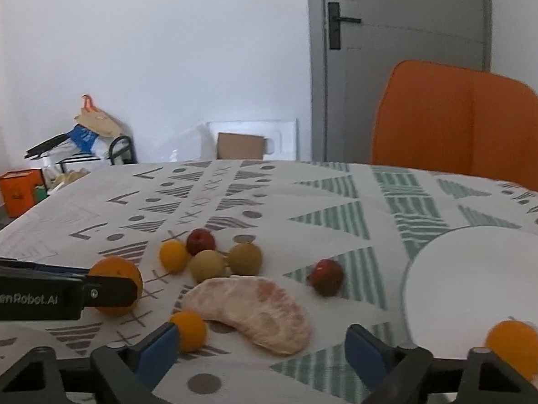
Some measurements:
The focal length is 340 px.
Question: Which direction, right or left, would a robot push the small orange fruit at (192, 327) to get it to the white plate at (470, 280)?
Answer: Right.

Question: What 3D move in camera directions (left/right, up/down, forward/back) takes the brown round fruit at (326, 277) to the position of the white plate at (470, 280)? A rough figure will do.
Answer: 104 millimetres right, 3 millimetres down, 19 millimetres back.

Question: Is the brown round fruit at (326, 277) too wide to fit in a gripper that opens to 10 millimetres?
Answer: Yep.

